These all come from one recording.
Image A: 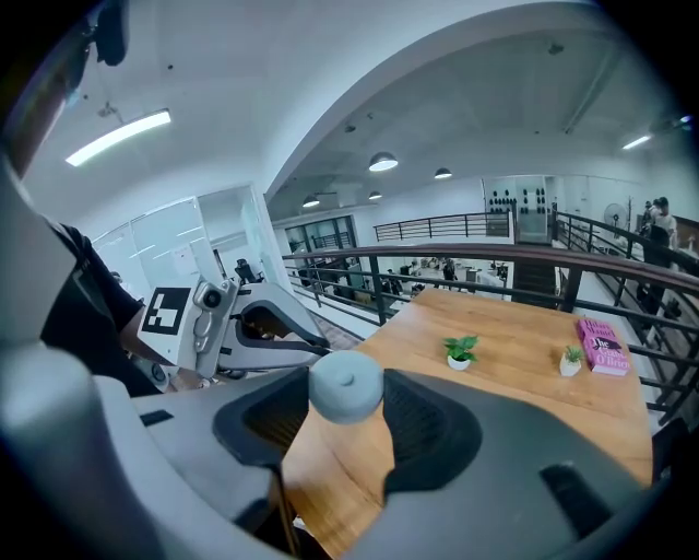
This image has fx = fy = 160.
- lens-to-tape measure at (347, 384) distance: 0.09 metres.
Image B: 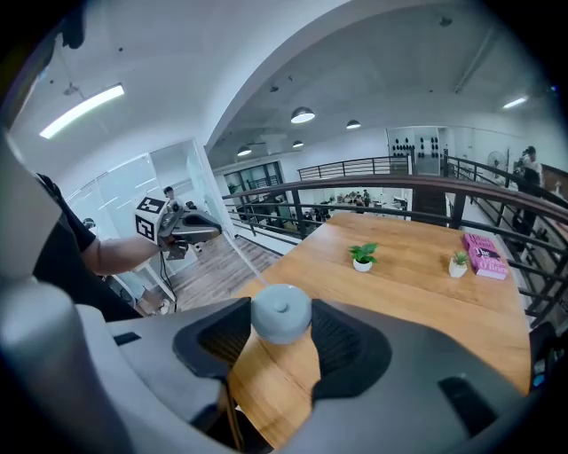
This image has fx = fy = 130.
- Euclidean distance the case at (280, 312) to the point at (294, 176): 7.40 metres.
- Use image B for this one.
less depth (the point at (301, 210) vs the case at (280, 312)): The case at (280, 312).
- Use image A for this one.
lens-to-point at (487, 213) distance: 4.38 metres.
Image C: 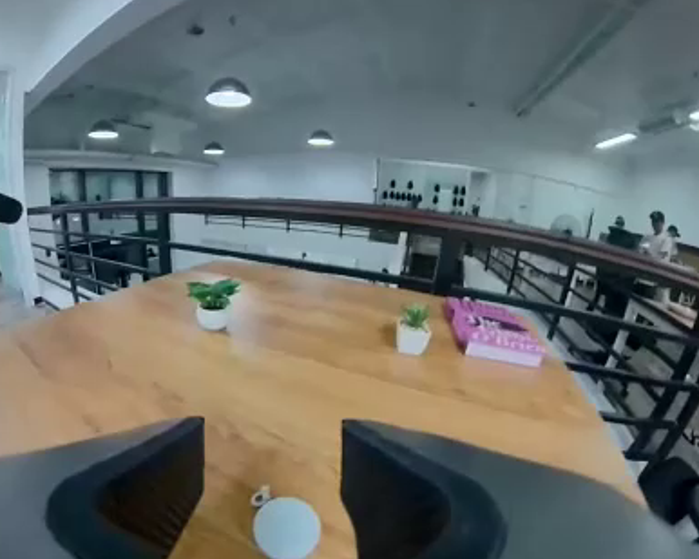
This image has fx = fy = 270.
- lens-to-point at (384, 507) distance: 0.07 metres.
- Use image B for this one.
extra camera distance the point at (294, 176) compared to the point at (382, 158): 2.52 metres.
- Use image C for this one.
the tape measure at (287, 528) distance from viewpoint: 0.16 metres.
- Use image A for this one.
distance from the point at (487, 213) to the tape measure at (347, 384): 6.81 metres.
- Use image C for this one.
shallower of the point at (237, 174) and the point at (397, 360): The point at (397, 360).
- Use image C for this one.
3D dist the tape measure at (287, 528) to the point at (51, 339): 0.48 metres.
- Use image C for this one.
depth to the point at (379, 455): 0.07 metres.
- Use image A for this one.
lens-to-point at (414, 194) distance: 5.45 metres.
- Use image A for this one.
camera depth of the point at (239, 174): 1.97 metres.
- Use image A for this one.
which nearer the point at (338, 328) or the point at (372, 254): The point at (372, 254).
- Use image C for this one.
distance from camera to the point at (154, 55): 2.64 metres.
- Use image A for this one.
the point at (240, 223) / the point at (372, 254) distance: 4.72 metres.
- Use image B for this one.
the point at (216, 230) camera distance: 0.27 metres.
